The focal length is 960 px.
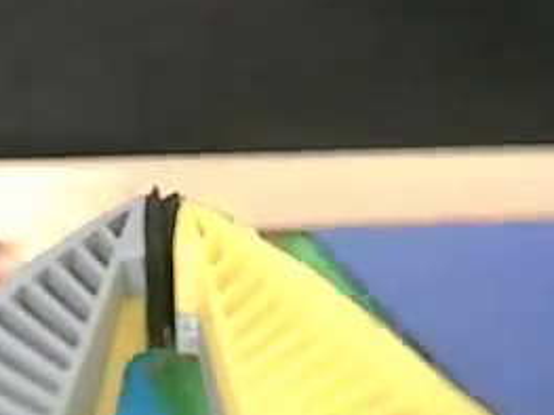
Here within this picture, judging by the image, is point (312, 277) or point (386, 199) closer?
point (312, 277)

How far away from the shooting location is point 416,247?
5.65 inches

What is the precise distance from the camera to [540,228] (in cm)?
14.7

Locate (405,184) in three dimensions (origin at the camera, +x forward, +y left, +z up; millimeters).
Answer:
(142, -19, 3)

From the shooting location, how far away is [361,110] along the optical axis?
14.3 centimetres

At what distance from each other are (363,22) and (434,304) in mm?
43

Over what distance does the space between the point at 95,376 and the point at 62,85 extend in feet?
0.154

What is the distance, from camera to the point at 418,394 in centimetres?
9.6

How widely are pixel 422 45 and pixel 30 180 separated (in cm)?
6.1

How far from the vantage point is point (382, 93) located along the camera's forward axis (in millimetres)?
143

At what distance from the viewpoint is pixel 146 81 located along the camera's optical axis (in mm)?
135

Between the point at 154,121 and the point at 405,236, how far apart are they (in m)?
0.040

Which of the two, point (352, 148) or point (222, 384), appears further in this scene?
point (352, 148)

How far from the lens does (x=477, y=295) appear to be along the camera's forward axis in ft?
0.480

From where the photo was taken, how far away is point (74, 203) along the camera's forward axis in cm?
13.2

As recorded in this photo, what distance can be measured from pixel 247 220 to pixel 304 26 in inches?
1.16

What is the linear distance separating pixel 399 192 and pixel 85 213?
4.5 cm

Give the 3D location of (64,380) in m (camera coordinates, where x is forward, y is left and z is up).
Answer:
(0.094, 0.020, -0.016)

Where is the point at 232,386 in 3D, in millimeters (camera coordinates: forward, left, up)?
(97, 4, -17)

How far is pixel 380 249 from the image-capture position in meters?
0.142

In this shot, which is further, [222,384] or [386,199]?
[386,199]
